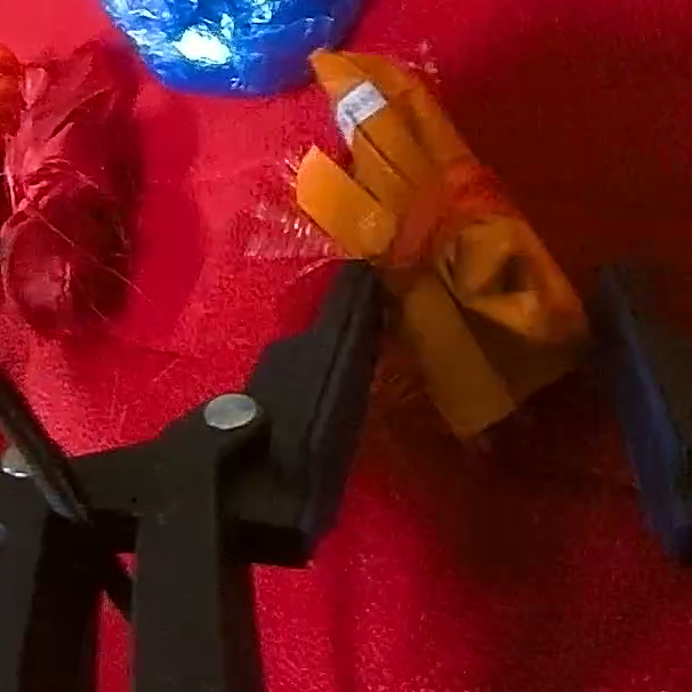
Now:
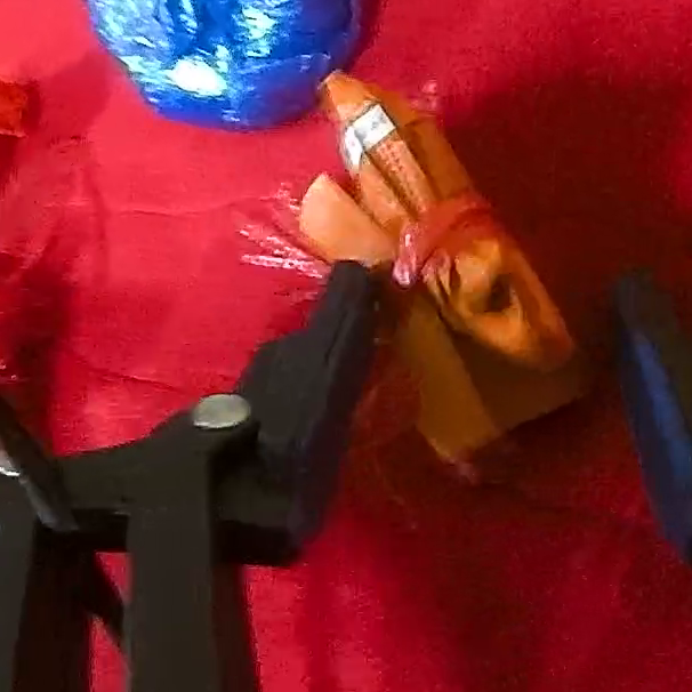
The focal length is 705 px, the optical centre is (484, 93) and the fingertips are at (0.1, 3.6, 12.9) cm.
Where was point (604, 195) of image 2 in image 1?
[609, 156]
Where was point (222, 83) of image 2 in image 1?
[226, 51]
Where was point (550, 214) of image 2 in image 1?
[557, 181]
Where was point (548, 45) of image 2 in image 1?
[552, 3]
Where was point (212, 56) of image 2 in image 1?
[217, 25]
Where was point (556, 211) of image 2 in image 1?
[563, 178]
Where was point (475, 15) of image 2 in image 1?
out of view
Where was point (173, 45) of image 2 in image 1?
[175, 15]
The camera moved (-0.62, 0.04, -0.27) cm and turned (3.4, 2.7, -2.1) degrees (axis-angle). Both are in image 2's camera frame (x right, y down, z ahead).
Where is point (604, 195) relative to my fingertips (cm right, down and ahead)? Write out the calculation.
In image 1: (609, 156)
Lens distortion: small
With the camera's turn undone = (609, 156) rotated by (-3.4, -2.7, 2.1) degrees = (573, 202)
Parallax in x = 573 - 604 = -31 px
Pixels from centre = 573 - 484 = 89 px
Depth = (focal length × move right - pixels from centre × move ahead) / parallax = (705 × (-0.62) - 89 × (-0.27)) / (-31) = (-437.1 - (-24.03)) / (-31) = -413.07 / (-31) = 13.3 cm
Right of the camera = (x - centre x) × depth / focal length = (604 - 484) × 13.3 / 705 = 2.3 cm
Down from the camera = (y - centre y) × depth / focal length = (195 - 93) × 13.3 / 705 = 1.9 cm
Offset = (right, down, depth) - fingertips = (2.3, 1.9, 13.3) - (0.1, 3.6, 12.9) = (2.2, -1.7, 0.4) cm
If I closed now, would that point be between the fingertips? maybe
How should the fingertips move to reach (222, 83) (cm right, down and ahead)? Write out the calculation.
In image 1: (226, 51)
Lens distortion: small
With the camera's turn undone = (226, 51) rotated by (-3.4, -2.7, 2.1) degrees = (189, 82)
Parallax in x = 189 - 222 = -33 px
Pixels from centre = 189 - 484 = -295 px
Depth = (focal length × move right - pixels from centre × move ahead) / parallax = (705 × (-0.62) - (-295) × (-0.27)) / (-33) = (-437.1 - 79.65) / (-33) = -516.75 / (-33) = 15.7 cm
Right of the camera ≈ -6.1 cm
Down from the camera ≈ -0.2 cm
Offset = (right, down, depth) - fingertips = (-6.1, -0.2, 15.7) - (0.1, 3.6, 12.9) = (-6.2, -3.8, 2.8) cm
If I closed now, would that point be between the fingertips? no
